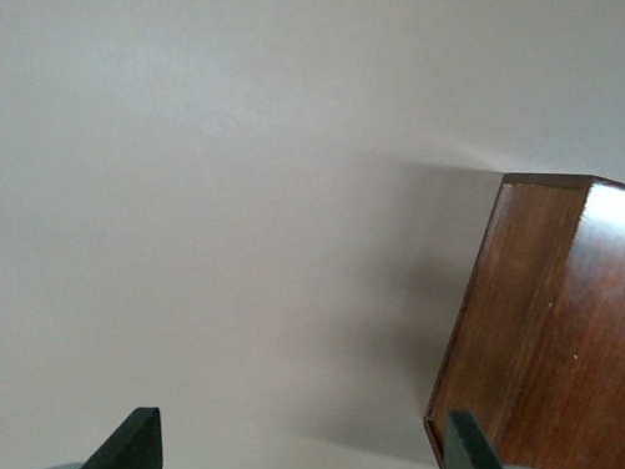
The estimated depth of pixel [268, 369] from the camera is 25.2 in.
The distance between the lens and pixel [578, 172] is 23.3 in.
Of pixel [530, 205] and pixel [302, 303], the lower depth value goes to pixel [530, 205].
